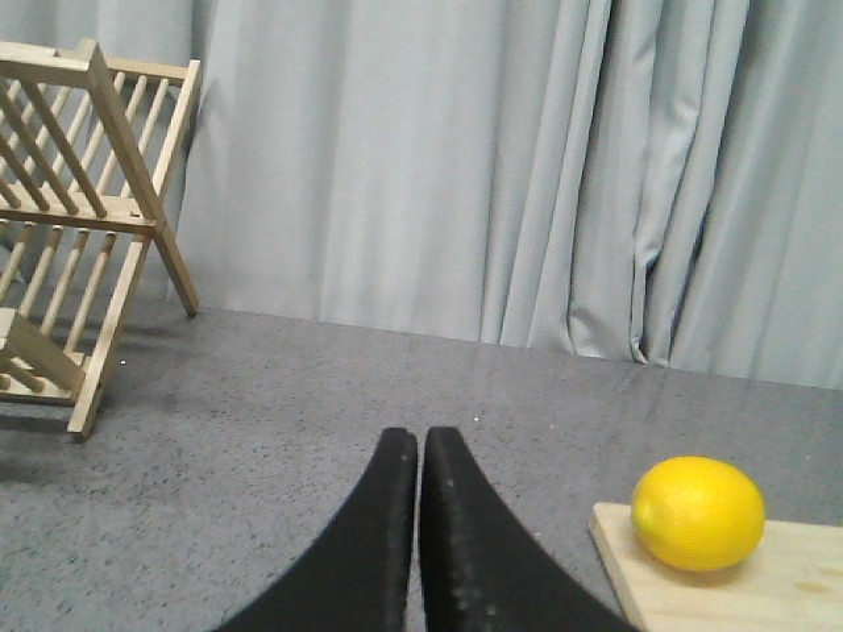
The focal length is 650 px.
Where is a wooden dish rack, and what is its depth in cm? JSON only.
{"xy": [79, 237], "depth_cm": 56.1}
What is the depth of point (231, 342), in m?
0.689
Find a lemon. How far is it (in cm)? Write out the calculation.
Position in the image: (697, 511)
Edges: (698, 456), (698, 574)
Size in pixels = 574 - 456 = 118 px
Real size ≈ 6.8 cm
Distance = focal length · real size / size in pixels = 650 · 6.8 / 118 = 37.5 cm
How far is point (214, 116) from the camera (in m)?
0.703
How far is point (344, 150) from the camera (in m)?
0.754
